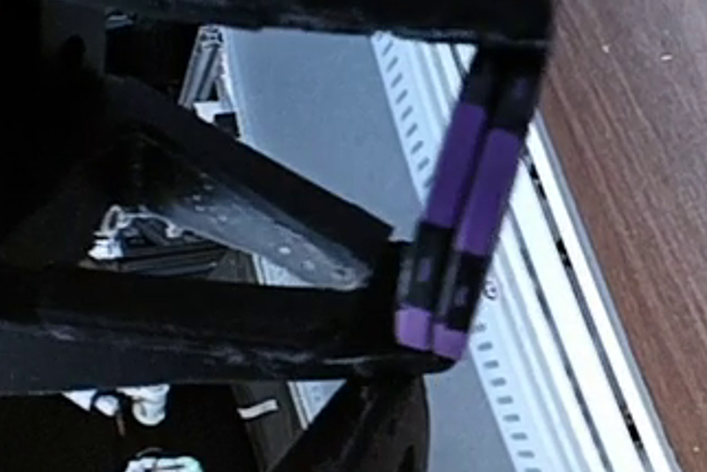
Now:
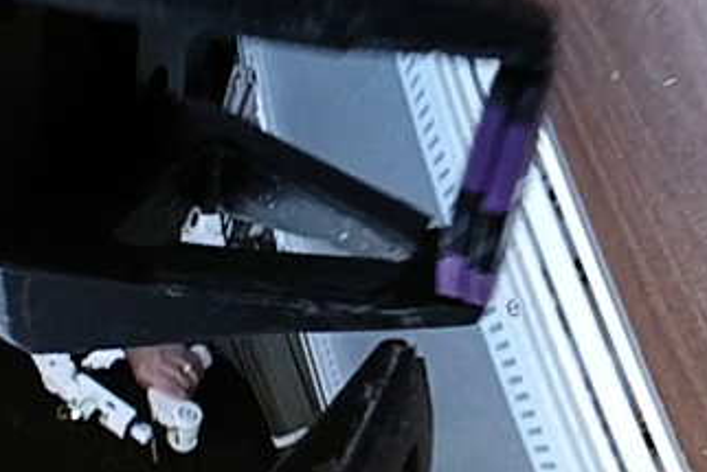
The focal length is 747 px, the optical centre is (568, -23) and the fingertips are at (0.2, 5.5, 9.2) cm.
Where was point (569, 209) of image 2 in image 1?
[552, 189]
